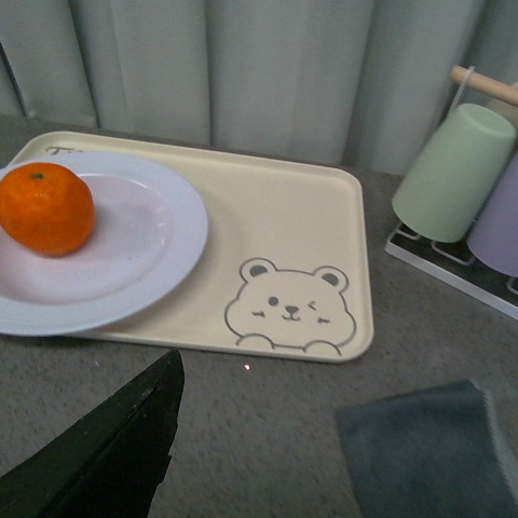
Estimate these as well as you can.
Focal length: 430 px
- does the tool need to go right to center on the grey cloth at pixel column 428, row 453
Write 1 for yes and 0 for no.
- 1
- Would a 0.24 m advance of the TCP along its approach vector fall short of the grey cloth at pixel column 428, row 453? Write 1 for yes and 0 for no.
- 0
- From the gripper's perspective, how far above or below its aim is the grey cloth at pixel column 428, row 453? No need to be exact.
- 0.20 m down
